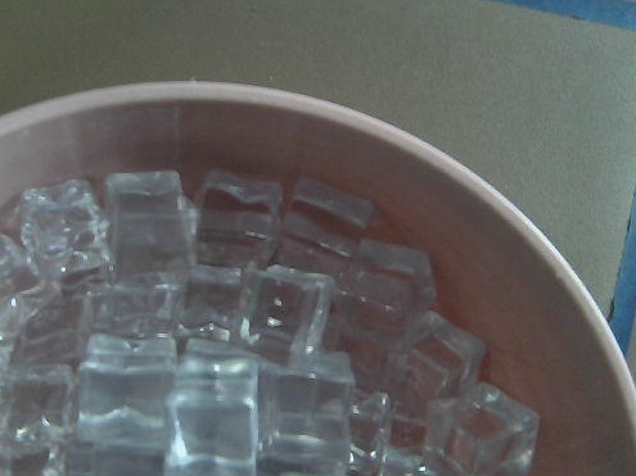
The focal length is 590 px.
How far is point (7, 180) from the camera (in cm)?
14.2
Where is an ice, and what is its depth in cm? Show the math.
Pixel: (481, 434)
Edge pixels: (429, 465), (535, 412)
Apparent span = √((535 − 429)² + (465 − 412)²) = 119 px
True span ≈ 3.3 cm
Distance = focal length × true span ÷ apparent span = 590 × 3.3 ÷ 119 = 16.4 cm
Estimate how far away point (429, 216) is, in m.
0.15
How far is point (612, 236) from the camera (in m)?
0.23
